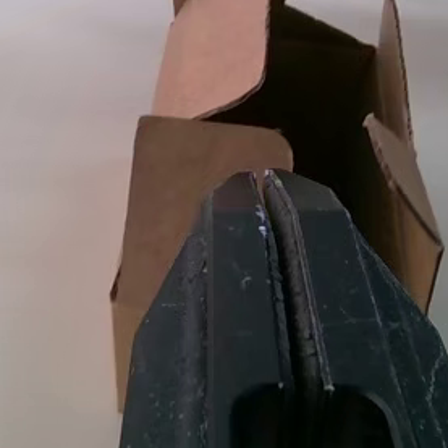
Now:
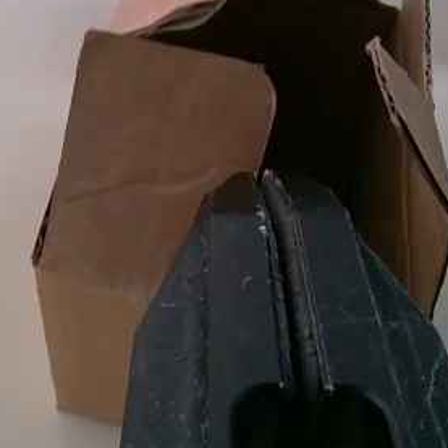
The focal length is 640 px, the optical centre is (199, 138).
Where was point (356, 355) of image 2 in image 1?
on the gripper
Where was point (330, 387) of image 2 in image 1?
on the gripper
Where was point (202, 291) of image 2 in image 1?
on the gripper
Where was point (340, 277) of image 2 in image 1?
on the gripper
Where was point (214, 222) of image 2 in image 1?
on the gripper
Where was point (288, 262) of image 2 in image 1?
on the gripper
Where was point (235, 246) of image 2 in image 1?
on the gripper
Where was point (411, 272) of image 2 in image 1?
on the gripper
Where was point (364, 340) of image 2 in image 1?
on the gripper
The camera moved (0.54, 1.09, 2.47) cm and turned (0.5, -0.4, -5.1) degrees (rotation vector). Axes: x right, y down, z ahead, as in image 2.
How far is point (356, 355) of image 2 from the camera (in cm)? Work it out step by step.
Same point in image 1: it moves with the camera, so can't triangulate
Estimated depth ≈ 5.9 cm
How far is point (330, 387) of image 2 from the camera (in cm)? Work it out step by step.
Same point in image 1: it moves with the camera, so can't triangulate
Estimated depth ≈ 5.7 cm
